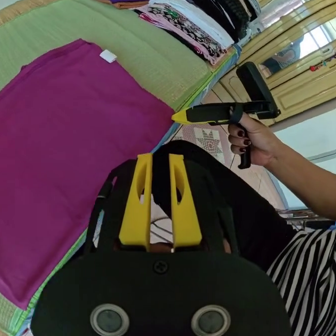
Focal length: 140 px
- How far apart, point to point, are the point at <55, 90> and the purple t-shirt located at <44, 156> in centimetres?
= 15.1
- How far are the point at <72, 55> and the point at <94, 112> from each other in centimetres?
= 19.3
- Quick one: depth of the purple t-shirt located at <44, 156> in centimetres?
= 19.6
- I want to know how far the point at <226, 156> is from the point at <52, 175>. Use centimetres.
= 151.3
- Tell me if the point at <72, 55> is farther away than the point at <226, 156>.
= No.
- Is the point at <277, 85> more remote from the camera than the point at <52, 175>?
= Yes.
